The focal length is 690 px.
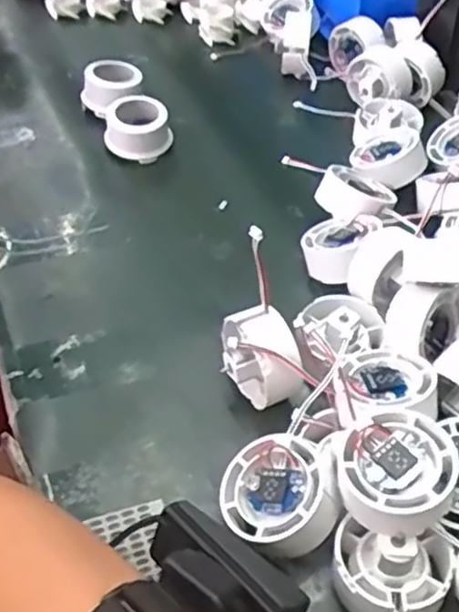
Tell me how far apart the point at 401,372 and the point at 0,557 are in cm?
22.0

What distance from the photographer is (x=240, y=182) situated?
1.779 feet

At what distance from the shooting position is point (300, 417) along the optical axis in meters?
0.357

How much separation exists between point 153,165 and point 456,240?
10.95 inches

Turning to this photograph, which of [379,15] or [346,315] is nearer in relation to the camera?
[346,315]

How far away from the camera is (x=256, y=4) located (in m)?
0.714

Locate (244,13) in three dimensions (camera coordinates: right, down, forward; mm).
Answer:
(16, -303, 713)

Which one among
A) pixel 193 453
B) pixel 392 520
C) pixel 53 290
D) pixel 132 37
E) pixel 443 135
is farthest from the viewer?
pixel 132 37

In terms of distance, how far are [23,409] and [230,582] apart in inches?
6.81

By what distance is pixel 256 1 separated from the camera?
716 millimetres

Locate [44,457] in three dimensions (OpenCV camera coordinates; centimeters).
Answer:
(-9.9, 8.1, 37.5)

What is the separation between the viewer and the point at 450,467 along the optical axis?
0.310m

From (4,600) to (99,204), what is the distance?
320 millimetres

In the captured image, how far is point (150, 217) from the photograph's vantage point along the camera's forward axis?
1.671 feet

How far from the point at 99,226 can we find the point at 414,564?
323 millimetres

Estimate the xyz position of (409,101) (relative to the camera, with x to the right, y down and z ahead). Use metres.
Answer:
(0.156, -0.177, 0.591)

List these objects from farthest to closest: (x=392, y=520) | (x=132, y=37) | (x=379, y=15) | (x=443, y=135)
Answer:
(x=132, y=37)
(x=379, y=15)
(x=443, y=135)
(x=392, y=520)

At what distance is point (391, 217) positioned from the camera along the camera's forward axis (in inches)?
18.60

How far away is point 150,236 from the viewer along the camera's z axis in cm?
50.4

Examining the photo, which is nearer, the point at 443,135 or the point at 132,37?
the point at 443,135

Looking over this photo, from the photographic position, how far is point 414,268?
396mm

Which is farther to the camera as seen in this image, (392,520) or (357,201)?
(357,201)

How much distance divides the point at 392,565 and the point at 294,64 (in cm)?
47.2
